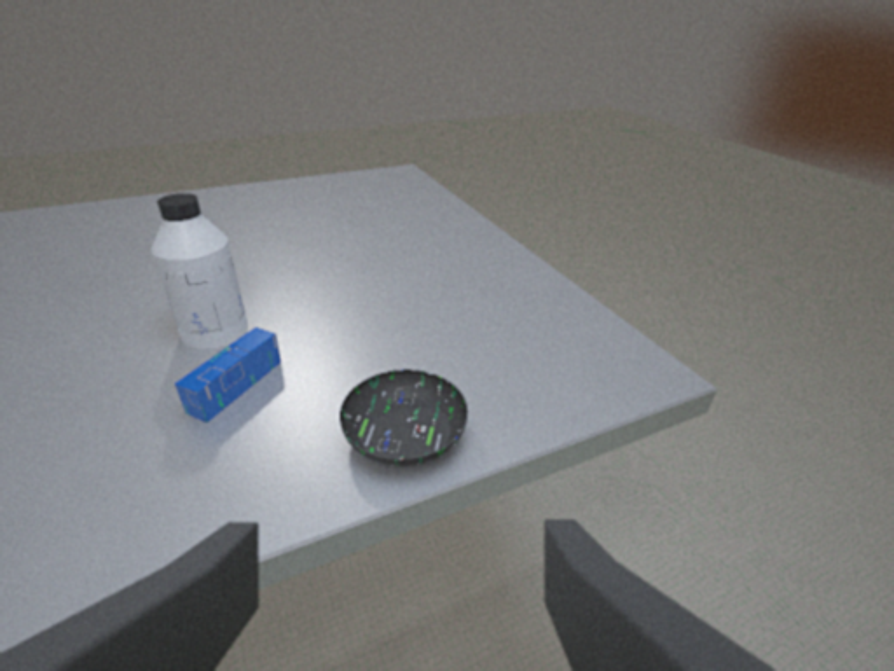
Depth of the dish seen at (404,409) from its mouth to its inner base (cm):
2
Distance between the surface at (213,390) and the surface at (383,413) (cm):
13
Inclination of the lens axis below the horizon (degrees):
35
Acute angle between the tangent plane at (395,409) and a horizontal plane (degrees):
1
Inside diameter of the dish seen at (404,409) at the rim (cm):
9
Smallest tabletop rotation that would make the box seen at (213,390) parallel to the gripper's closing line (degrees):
64
